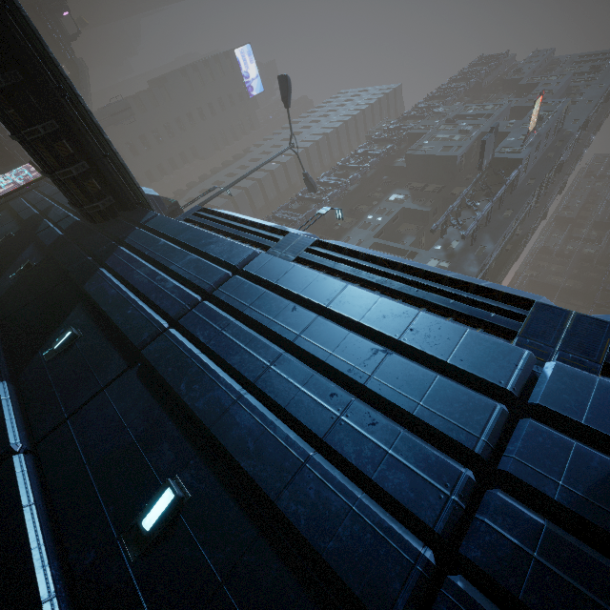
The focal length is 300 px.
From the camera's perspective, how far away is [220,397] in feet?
16.1

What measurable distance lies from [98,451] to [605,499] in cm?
667

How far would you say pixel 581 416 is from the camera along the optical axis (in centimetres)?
344

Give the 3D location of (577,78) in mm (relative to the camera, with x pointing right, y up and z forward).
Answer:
(40260, 33491, 45125)

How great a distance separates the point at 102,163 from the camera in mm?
11039

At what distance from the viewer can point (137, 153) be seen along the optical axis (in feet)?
210

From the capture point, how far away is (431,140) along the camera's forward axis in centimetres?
3669

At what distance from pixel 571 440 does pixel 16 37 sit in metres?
15.3

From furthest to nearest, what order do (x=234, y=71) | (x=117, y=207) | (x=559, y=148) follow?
(x=234, y=71)
(x=559, y=148)
(x=117, y=207)

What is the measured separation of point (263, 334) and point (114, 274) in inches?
233

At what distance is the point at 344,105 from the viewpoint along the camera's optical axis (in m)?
68.9

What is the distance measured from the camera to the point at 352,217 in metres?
34.8

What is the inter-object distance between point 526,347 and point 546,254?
67.5 metres

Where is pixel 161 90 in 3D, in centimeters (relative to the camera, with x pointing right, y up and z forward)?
(-2963, 4440, 6300)

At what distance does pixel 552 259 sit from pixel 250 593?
69.0 m

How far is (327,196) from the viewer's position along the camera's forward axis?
33875 millimetres

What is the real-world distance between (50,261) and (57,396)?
25.5ft

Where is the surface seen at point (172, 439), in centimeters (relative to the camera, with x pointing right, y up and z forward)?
(-209, -214, 484)

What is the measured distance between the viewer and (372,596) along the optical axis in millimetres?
2879

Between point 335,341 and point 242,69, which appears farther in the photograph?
point 242,69

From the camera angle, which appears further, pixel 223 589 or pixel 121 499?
pixel 121 499

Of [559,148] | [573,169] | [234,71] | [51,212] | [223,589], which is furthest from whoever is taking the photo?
[234,71]

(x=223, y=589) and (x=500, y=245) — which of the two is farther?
(x=500, y=245)
